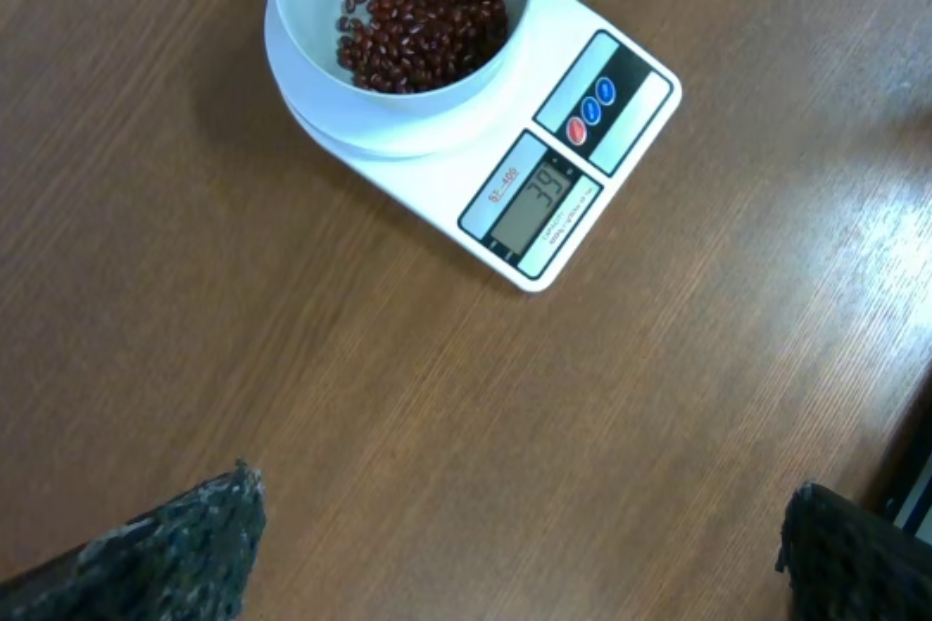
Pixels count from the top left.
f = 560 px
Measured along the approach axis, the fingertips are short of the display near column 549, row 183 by 24.5 centimeters.
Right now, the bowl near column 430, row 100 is 21.9 centimeters from the gripper tips.
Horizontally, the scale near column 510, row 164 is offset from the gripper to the left.
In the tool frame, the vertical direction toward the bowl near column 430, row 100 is up.
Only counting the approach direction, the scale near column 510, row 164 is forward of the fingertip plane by 24.7 centimeters.
